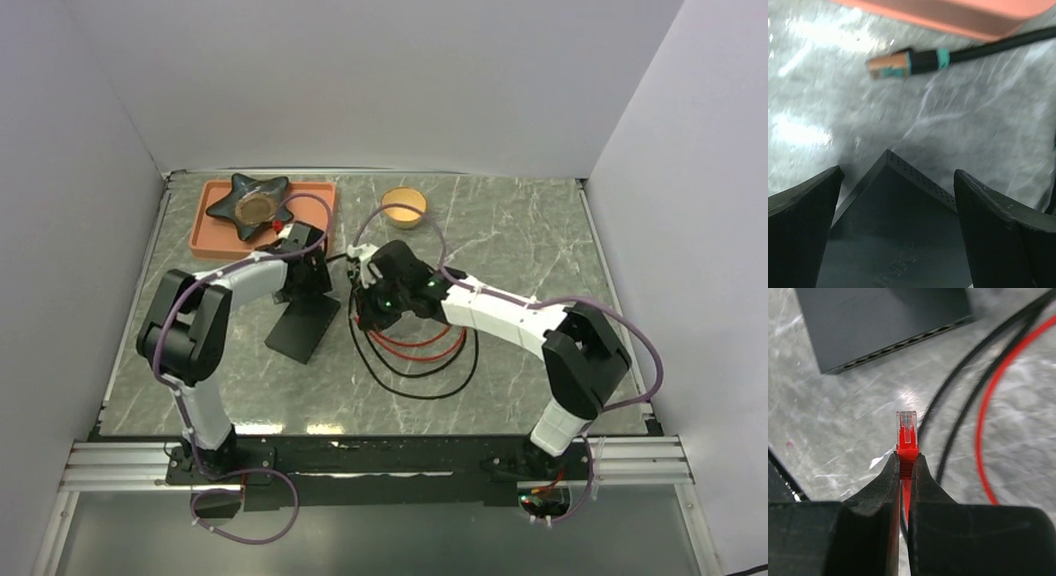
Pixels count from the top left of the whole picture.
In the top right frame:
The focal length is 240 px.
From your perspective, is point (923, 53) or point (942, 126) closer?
point (923, 53)

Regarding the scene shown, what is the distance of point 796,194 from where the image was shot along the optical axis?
0.319 feet

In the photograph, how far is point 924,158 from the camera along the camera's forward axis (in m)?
0.153

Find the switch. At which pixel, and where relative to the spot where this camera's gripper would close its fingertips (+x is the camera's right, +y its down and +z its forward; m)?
(895, 228), offset (-0.001, 0.036, 0.002)

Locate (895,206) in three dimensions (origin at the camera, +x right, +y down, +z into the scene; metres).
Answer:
(-0.010, 0.039, 0.146)

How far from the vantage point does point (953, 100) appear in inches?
5.61

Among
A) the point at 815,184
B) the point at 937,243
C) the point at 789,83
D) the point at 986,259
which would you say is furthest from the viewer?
the point at 937,243

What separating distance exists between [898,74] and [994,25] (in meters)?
0.052

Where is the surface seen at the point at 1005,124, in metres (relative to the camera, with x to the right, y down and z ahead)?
(0.059, -0.012, 0.149)

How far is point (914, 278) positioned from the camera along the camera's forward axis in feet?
0.541

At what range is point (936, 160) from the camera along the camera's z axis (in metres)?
0.154

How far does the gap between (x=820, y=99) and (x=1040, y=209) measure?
168 mm

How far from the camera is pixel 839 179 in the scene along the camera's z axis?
0.497 feet

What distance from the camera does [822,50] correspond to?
12.9 cm

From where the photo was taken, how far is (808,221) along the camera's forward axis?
10.3 cm

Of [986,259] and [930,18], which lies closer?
[986,259]

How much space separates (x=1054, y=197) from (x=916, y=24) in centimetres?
14.3

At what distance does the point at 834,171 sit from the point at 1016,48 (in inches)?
5.04
